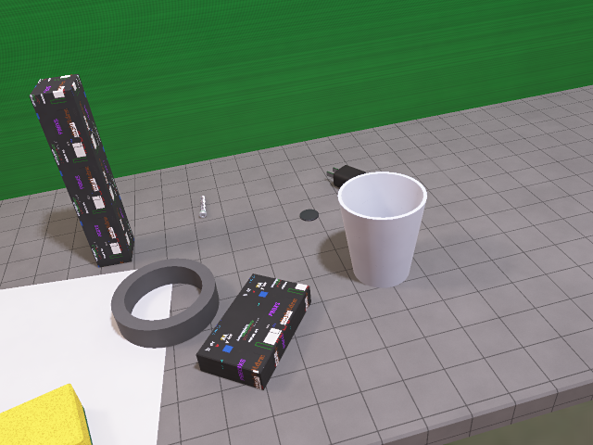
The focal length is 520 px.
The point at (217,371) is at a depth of seventeen inches.
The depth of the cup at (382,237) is nineteen inches.
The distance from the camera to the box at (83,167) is twenty inches.
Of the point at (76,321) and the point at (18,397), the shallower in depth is the point at (18,397).
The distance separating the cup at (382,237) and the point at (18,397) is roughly fourteen inches.
